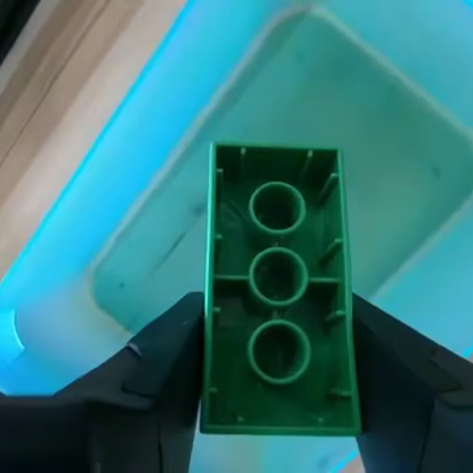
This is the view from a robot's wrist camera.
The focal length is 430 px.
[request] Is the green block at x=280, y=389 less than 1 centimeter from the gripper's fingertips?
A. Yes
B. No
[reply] B
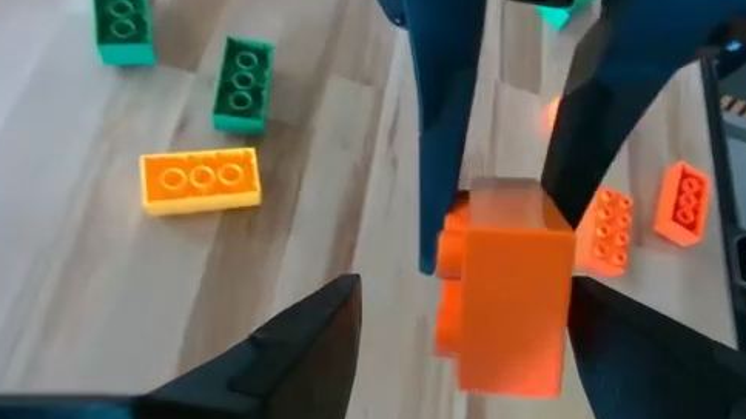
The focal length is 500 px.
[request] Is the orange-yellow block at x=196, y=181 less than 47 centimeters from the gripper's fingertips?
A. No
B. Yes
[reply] B
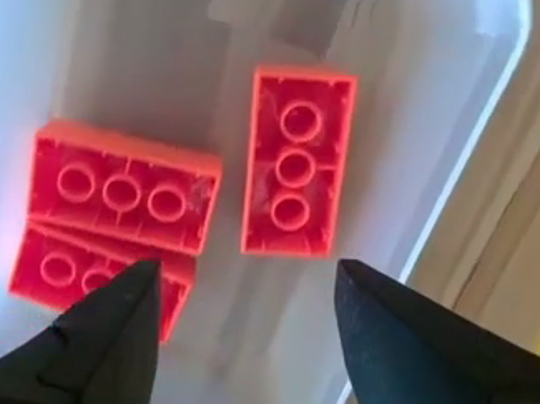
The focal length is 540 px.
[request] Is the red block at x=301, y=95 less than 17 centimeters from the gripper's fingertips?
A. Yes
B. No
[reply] A
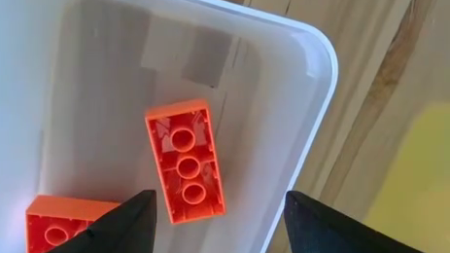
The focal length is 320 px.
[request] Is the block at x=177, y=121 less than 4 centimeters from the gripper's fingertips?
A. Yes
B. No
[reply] B
